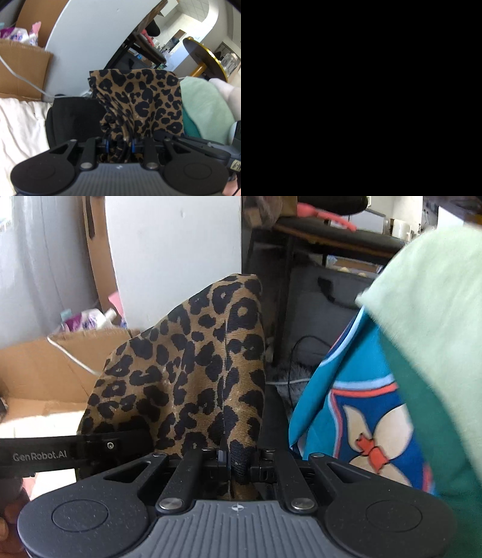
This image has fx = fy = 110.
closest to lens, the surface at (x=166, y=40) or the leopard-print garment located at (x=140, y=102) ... The leopard-print garment located at (x=140, y=102).
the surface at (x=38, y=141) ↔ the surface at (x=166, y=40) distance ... 129 inches.
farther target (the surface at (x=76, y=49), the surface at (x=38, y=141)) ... The surface at (x=76, y=49).
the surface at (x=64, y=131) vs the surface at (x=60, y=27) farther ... The surface at (x=64, y=131).
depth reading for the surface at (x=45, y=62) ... 10 inches.
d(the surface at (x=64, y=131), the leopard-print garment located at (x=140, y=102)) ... 10 inches.
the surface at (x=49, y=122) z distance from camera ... 11 inches.
